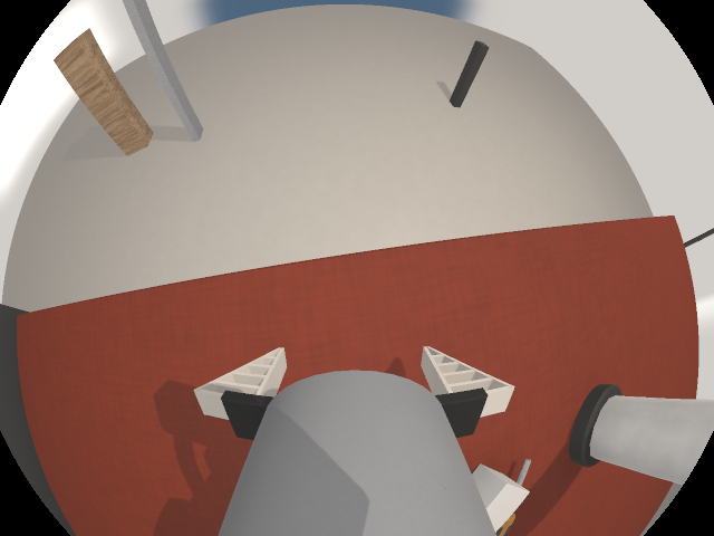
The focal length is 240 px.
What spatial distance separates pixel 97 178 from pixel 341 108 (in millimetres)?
1961

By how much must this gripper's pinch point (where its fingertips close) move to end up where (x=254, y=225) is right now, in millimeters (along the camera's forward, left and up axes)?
(873, 448, 238)

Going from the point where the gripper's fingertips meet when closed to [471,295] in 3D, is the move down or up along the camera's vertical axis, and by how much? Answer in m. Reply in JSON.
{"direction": "up", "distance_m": 0.030}

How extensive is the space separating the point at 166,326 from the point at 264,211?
0.974m

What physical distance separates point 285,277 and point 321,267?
0.025 meters

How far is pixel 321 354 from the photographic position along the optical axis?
0.140 m

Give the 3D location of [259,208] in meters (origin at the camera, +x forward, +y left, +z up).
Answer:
(1.023, 0.442, 0.270)

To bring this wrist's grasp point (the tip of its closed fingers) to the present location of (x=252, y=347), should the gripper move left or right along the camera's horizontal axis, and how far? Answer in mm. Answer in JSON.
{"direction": "left", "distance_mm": 63}

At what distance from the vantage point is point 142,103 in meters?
1.269

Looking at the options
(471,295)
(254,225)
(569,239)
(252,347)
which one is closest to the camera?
(252,347)

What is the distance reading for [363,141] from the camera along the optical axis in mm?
1178

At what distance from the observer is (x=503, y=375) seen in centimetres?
14.3

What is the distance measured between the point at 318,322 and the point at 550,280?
7.73 inches

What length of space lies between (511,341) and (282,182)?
3.696 feet

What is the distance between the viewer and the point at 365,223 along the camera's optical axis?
1038mm

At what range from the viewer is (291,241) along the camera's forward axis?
99.0 centimetres

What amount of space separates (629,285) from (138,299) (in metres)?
0.544

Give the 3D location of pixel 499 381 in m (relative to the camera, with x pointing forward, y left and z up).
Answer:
(0.087, -0.063, -0.050)

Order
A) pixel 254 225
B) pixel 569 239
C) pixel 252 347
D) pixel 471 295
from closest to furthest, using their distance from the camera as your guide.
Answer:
1. pixel 252 347
2. pixel 471 295
3. pixel 569 239
4. pixel 254 225

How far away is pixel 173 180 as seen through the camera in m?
1.041

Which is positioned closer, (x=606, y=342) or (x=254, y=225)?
(x=606, y=342)

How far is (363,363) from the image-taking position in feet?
0.461

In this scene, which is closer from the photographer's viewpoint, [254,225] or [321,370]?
[321,370]

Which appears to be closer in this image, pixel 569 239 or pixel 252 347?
pixel 252 347

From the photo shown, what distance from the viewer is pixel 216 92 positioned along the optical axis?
127.8 cm

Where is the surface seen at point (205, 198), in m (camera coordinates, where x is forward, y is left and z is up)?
(1.021, 0.753, 0.347)

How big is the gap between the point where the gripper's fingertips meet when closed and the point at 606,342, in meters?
0.275
